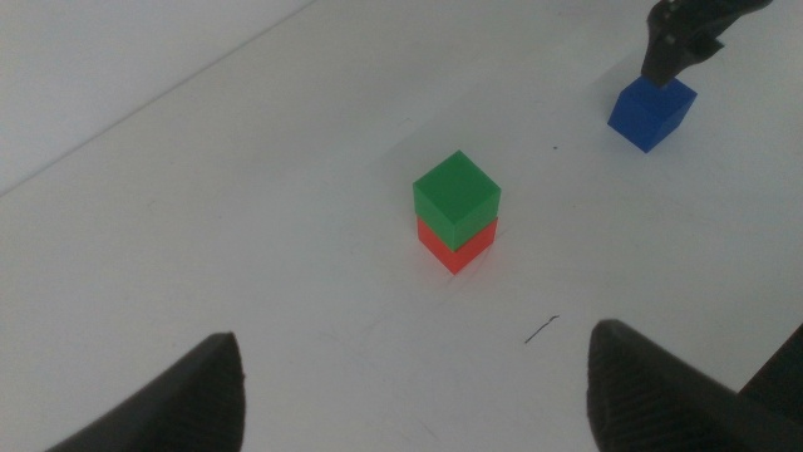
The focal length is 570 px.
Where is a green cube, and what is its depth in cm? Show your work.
Pixel: (456, 193)
Opposite edges: (430, 171), (483, 228)
Size in the image = √((483 - 430)² + (228 - 171)²) = 78 px
Actual size ≈ 6.4 cm
Depth = focal length · actual size / size in the image = 570 · 6.4 / 78 = 46.8 cm
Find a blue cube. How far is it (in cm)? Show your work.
Pixel: (650, 108)
Opposite edges: (625, 88), (676, 127)
Size in the image = √((676 - 625)² + (127 - 88)²) = 64 px
Actual size ≈ 6.3 cm
Depth = focal length · actual size / size in the image = 570 · 6.3 / 64 = 56.1 cm
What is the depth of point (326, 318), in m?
0.51
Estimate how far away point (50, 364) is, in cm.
51.2
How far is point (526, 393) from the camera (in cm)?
46.2
